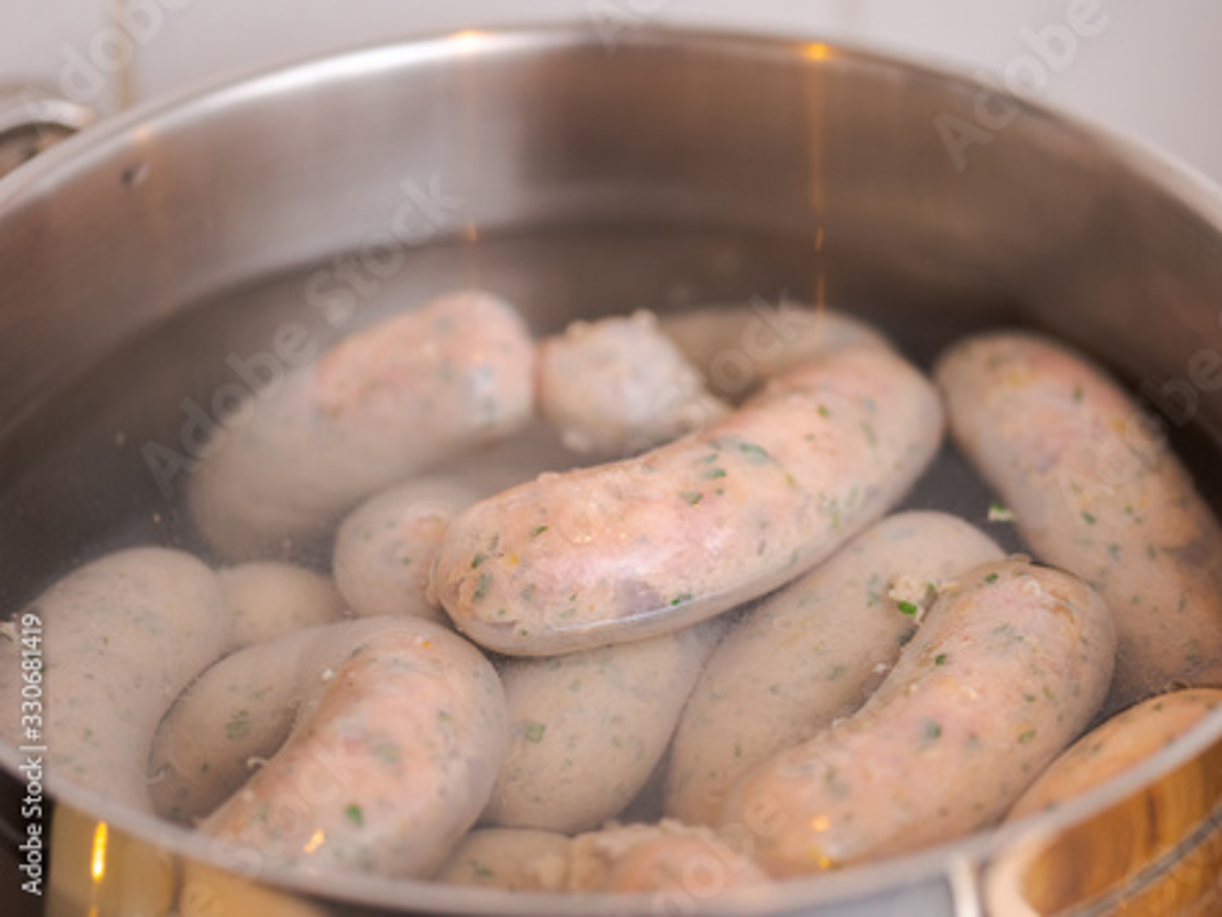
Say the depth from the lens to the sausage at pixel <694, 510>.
43.6 centimetres.

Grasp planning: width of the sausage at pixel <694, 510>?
3.4 centimetres.

